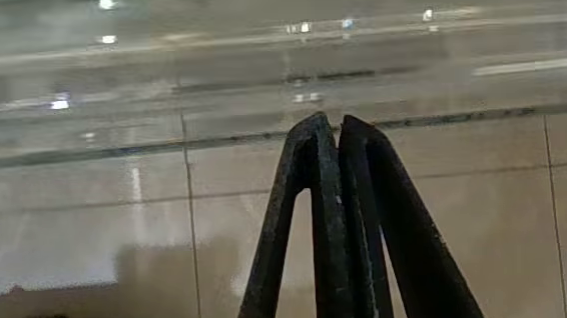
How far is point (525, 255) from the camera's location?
104.7cm

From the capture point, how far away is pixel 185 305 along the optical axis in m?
1.023

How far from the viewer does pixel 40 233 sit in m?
1.022

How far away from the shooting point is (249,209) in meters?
1.014

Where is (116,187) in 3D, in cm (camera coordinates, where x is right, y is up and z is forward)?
(-26.4, -4.4, 101.7)

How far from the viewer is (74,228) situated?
1022 millimetres

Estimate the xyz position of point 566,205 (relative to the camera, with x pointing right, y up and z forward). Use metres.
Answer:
(0.457, -0.075, 1.050)

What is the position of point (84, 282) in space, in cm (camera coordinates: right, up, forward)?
(-31.7, -19.5, 102.4)

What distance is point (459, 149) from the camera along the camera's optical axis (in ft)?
3.411

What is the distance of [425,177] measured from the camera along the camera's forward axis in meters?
1.037

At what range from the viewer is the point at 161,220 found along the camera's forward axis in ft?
3.350

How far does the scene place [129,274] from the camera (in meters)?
1.023
